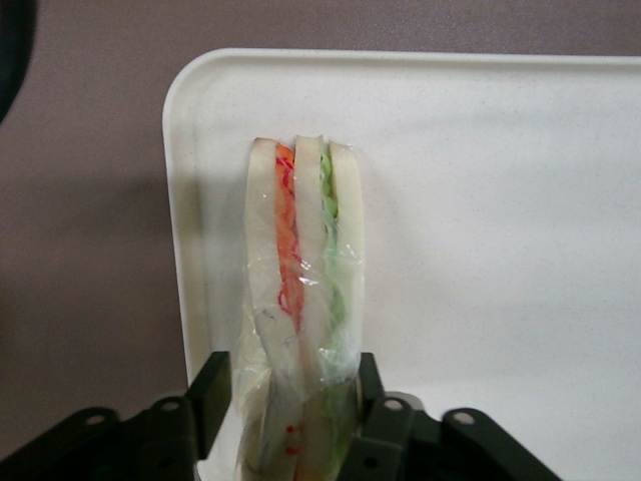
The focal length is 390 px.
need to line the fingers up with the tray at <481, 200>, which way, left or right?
right
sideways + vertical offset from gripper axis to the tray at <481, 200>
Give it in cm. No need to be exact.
right: 9, then up: 7
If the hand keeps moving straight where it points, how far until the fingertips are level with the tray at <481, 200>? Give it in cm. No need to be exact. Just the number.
5
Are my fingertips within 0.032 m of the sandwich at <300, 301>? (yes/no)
No
